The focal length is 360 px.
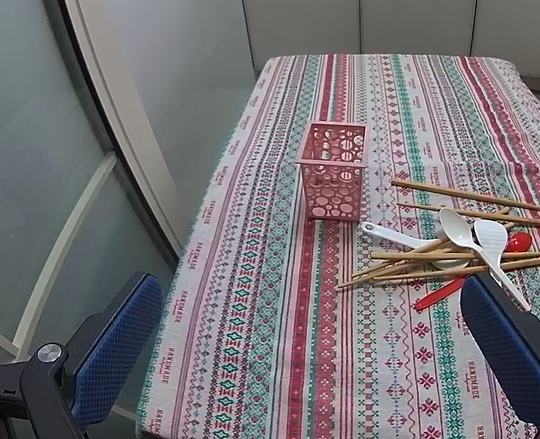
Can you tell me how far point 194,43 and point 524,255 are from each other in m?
0.83

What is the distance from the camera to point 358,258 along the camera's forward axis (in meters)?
0.42

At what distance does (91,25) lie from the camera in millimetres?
316

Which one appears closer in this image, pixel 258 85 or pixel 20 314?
pixel 20 314

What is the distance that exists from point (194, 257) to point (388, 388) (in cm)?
27.3

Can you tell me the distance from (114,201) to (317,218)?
0.861 feet

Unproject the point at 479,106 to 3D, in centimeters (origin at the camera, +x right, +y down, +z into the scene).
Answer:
(39.3, -20.6, 57.3)

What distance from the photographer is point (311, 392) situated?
0.32 metres

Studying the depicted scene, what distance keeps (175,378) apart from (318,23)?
1.15 m

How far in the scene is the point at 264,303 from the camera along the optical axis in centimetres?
40.0

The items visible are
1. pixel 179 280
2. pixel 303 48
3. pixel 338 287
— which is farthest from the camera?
pixel 303 48

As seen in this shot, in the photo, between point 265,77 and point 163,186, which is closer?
point 163,186

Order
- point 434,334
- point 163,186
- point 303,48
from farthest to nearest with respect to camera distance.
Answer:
point 303,48, point 163,186, point 434,334

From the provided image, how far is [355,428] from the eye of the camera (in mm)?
291

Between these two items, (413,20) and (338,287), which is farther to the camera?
(413,20)

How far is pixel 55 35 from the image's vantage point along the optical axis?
29.2 centimetres

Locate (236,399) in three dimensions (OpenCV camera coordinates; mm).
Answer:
(-37, 180, 330)

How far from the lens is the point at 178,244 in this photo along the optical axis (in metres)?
0.57

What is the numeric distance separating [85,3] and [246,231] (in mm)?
338

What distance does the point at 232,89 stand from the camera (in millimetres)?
1103

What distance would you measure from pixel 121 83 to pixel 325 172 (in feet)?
0.88

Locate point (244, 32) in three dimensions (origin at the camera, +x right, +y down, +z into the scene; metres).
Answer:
(-0.103, -0.650, 1.148)

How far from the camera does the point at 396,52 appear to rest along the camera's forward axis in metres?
1.11
